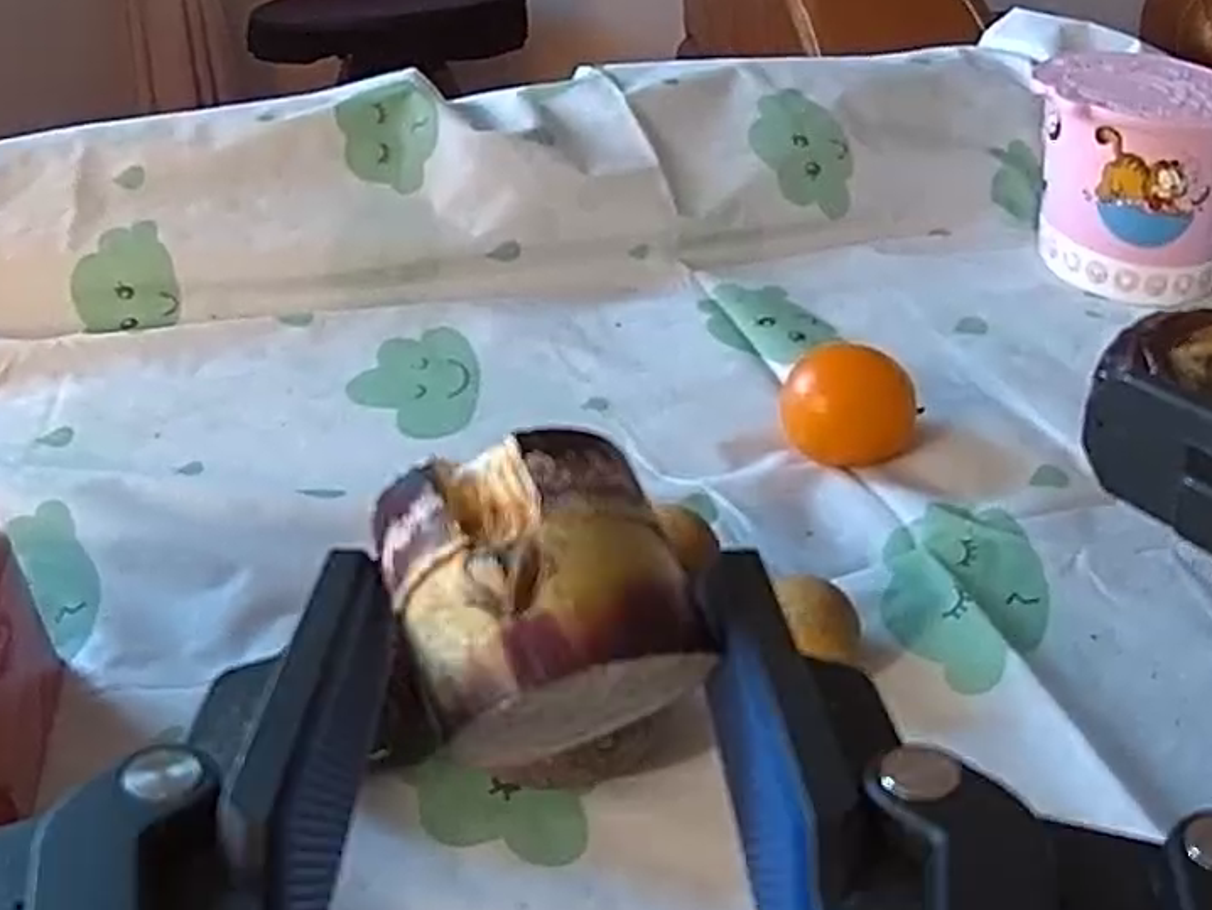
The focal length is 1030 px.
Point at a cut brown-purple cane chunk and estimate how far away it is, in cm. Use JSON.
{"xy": [537, 583], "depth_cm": 9.9}
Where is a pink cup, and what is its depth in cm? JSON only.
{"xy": [1147, 134], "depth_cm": 33.5}
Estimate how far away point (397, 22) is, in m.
1.968
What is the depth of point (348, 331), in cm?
36.9
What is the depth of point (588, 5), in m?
2.454
